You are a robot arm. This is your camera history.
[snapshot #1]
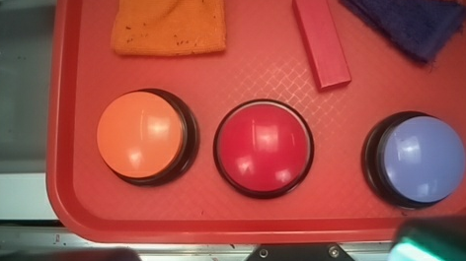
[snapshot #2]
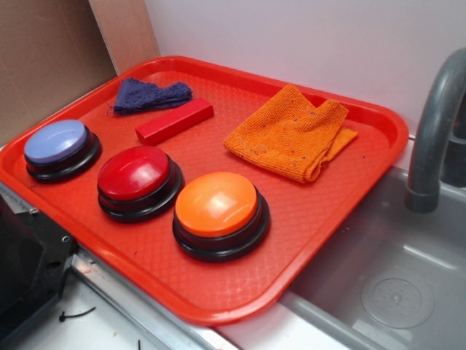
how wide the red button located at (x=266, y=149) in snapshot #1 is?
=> 8.0 centimetres
